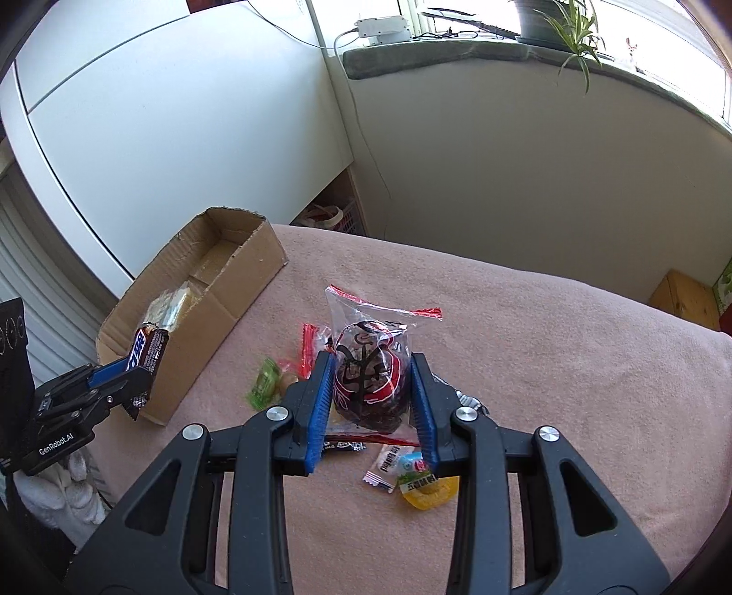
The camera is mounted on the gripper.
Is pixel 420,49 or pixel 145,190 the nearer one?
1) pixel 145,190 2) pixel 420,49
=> 1
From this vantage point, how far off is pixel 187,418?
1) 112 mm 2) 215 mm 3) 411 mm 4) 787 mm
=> 2
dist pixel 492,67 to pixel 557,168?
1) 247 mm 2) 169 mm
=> 1
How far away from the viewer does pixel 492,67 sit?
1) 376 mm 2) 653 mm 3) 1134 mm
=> 1
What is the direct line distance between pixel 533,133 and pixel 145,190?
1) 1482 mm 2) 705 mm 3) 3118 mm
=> 2
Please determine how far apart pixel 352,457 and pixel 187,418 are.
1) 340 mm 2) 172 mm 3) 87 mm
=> 2
